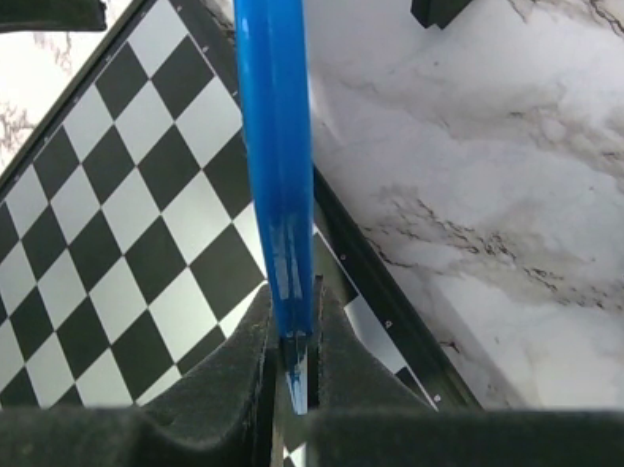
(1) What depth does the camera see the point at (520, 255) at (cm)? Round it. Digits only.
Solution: 25
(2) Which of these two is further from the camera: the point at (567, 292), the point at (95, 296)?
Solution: point at (95, 296)
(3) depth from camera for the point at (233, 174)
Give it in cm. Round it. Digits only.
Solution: 31
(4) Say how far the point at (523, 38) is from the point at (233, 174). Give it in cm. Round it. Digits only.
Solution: 15
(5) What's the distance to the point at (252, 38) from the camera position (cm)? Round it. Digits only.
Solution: 7
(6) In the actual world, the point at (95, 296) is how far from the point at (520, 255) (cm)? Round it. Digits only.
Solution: 24
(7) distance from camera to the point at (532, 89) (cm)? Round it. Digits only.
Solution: 25
